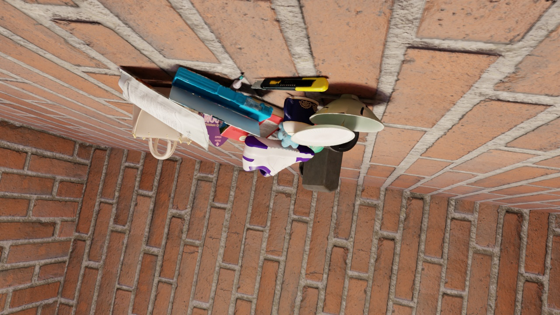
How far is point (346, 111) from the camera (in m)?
0.892
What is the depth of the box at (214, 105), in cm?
98.2
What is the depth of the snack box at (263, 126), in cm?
114.8
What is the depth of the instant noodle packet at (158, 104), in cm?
101.8
